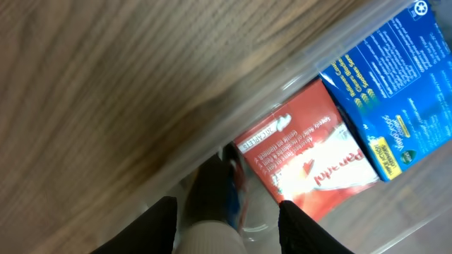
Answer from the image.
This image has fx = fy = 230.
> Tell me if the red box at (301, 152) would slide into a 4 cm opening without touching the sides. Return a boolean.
false
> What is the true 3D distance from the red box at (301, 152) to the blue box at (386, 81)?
About 7.1 cm.
